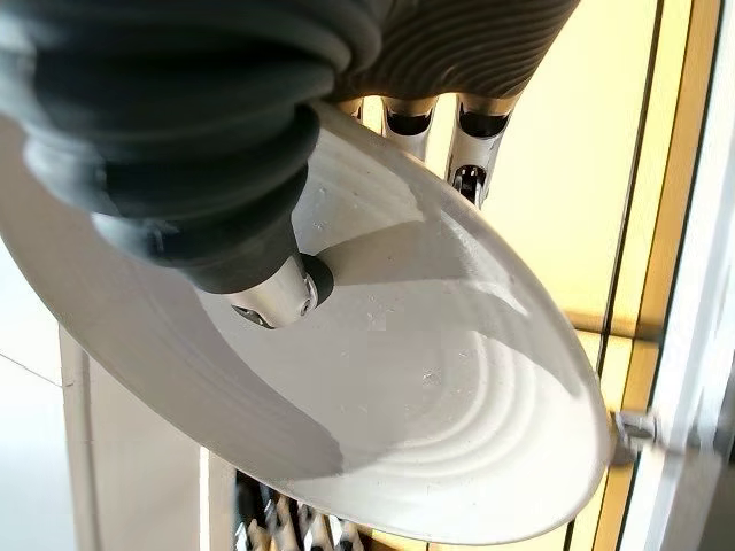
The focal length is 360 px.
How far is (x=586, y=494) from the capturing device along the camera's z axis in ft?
0.351

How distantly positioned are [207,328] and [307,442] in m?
0.079

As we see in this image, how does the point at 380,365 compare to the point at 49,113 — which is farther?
the point at 380,365

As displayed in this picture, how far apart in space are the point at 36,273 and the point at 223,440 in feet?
0.374

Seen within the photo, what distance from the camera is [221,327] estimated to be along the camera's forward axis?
17.0 cm

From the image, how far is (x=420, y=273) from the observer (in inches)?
3.95

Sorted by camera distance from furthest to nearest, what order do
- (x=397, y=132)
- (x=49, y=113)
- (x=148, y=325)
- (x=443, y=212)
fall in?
(x=148, y=325) → (x=397, y=132) → (x=443, y=212) → (x=49, y=113)

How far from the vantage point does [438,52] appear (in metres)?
0.070

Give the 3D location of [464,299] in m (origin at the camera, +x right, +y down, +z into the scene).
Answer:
(0.030, 0.002, 0.096)

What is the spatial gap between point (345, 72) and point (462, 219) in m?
0.036

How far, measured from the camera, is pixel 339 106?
7.2cm

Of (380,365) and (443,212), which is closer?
(443,212)

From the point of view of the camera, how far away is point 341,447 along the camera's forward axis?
0.612 ft

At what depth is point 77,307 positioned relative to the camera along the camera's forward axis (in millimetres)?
153

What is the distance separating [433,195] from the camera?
2.96 inches

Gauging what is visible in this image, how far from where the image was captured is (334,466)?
0.189m

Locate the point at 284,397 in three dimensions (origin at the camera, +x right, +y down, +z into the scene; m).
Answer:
(-0.034, 0.054, 0.185)

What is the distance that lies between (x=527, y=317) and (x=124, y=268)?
0.503ft

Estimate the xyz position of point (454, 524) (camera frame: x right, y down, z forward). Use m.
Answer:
(0.043, 0.096, 0.151)

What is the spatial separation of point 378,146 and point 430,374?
0.087m

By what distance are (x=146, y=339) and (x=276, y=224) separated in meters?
0.138

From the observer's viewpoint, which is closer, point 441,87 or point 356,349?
point 441,87

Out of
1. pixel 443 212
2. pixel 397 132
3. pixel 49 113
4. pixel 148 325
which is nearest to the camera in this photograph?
pixel 49 113
